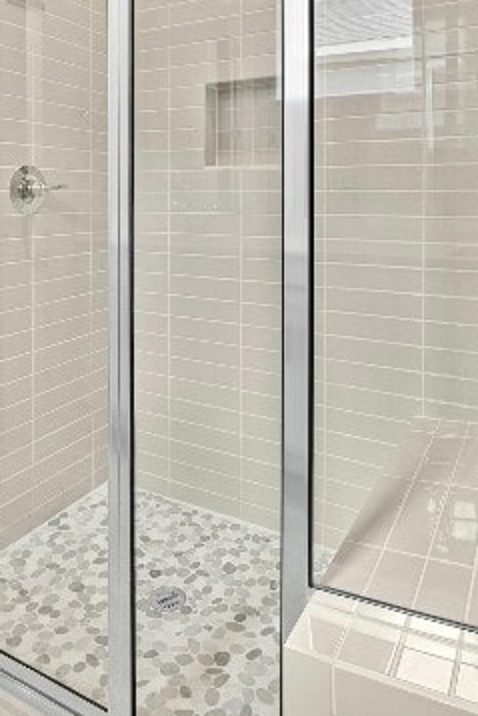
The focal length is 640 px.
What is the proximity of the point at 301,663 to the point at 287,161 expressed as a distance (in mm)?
720

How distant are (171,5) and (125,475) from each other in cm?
102

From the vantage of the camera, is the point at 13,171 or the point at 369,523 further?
the point at 13,171

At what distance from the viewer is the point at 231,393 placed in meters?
1.72

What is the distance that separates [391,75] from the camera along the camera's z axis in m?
1.18

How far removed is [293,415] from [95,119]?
2.46 ft

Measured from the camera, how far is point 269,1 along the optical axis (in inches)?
47.1

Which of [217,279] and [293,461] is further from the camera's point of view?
[217,279]

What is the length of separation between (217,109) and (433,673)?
1.19 meters

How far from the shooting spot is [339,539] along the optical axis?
1221 millimetres

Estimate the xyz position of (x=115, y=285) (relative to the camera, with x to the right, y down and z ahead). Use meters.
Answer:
(-0.25, -0.15, 1.27)

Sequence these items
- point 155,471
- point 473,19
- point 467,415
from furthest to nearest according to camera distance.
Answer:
point 155,471
point 467,415
point 473,19

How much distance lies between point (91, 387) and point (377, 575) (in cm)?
72

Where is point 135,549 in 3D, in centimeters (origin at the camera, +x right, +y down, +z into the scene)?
(-21, 36, 141)

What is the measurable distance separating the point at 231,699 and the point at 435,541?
1.98ft

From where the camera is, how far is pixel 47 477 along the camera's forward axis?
184 cm

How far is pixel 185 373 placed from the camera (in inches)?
64.2

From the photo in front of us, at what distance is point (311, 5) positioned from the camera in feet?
3.15

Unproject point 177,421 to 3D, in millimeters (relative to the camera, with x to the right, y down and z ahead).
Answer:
(-153, 132, 1615)

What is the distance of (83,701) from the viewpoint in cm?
151

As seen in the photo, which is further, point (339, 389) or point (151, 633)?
point (151, 633)

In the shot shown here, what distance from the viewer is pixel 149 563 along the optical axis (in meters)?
1.51

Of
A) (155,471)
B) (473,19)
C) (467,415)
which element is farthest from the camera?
(155,471)
